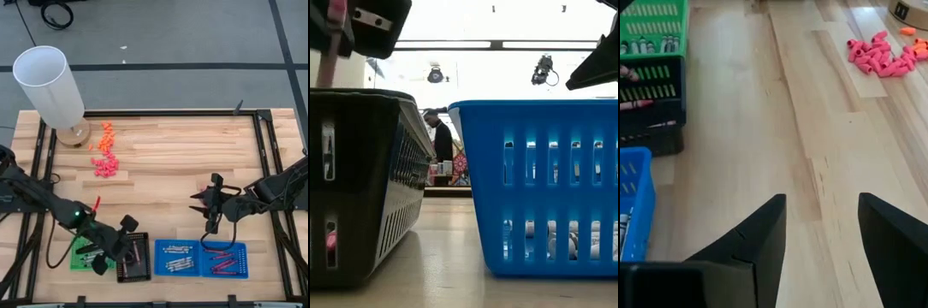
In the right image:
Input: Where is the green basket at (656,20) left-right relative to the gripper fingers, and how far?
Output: left 22.2 centimeters
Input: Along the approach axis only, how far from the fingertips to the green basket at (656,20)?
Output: roughly 35.3 centimeters
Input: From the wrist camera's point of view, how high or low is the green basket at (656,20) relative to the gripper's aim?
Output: up 9.9 centimeters
